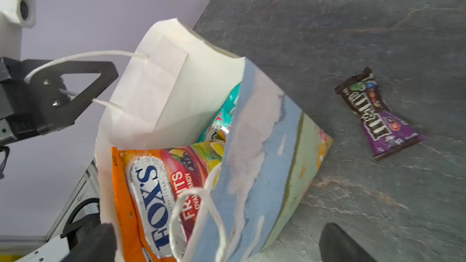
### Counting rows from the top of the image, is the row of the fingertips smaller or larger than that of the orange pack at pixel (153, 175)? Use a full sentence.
The row number is larger for the fingertips.

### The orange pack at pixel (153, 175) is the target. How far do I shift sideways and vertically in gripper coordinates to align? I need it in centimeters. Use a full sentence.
To center the orange pack at pixel (153, 175) on the tool axis, the gripper moves 6.3 centimeters left and 7.9 centimeters down.

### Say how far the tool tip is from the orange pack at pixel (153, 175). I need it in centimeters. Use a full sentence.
The gap from the gripper tips to the orange pack at pixel (153, 175) is around 15.6 centimeters.

